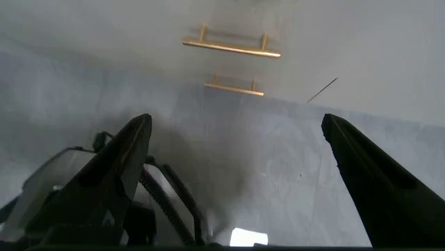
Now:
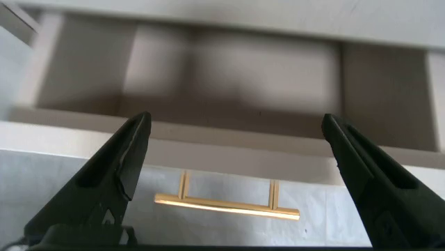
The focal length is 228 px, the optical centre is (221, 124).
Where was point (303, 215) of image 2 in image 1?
[300, 162]
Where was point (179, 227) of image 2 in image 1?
[192, 162]
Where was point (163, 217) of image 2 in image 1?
[180, 153]
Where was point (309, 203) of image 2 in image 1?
[305, 152]
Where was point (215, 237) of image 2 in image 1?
[221, 173]
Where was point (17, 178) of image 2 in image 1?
[67, 112]
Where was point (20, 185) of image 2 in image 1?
[69, 118]
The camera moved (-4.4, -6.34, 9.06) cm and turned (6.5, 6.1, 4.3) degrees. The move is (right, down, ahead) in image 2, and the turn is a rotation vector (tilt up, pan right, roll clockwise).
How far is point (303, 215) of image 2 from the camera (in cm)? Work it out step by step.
In image 1: (300, 162)
Lens distortion: small
With the camera's turn undone = (300, 162) rotated by (-6.5, -6.1, -4.3) degrees = (279, 182)
Shift in y = 182 - 215 = -33 px
Pixels from centre = 182 - 124 = 58 px
Depth = (focal length × move down - pixels from centre × move ahead) / shift = (228 × (-6.34) - 58 × 9.06) / (-33) = (-1445.52 - 525.48) / (-33) = -1971 / (-33) = 59.7 cm
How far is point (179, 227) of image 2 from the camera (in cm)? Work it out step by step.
In image 1: (192, 162)
Lens distortion: small
With the camera's turn undone = (192, 162) rotated by (-6.5, -6.1, -4.3) degrees = (170, 193)
Shift in y = 193 - 227 = -34 px
Pixels from centre = 193 - 124 = 69 px
Depth = (focal length × move down - pixels from centre × move ahead) / shift = (228 × (-6.34) - 69 × 9.06) / (-34) = (-1445.52 - 625.14) / (-34) = -2070.66 / (-34) = 60.9 cm
